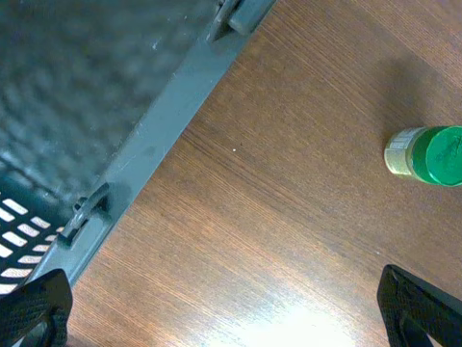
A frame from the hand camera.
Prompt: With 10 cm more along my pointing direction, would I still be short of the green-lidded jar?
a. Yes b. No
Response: a

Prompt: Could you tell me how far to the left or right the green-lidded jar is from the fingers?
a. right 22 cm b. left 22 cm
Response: a

